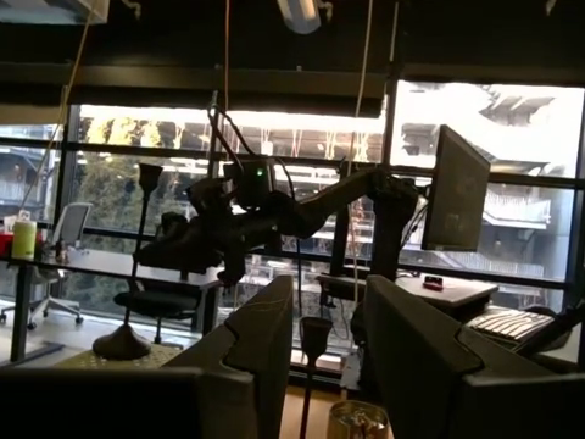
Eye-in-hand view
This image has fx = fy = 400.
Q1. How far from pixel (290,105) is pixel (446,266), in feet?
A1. 5.8 feet

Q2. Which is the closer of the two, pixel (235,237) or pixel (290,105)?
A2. pixel (235,237)

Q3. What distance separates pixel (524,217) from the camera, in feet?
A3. 10.0 feet

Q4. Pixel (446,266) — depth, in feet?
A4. 10.2 feet

